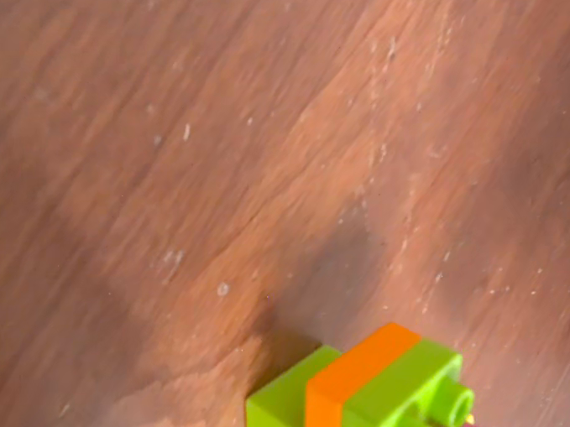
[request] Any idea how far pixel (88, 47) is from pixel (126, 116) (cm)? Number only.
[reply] 1.2
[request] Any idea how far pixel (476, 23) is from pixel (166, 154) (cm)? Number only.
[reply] 11.3
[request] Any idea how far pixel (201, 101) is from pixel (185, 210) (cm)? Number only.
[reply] 1.9
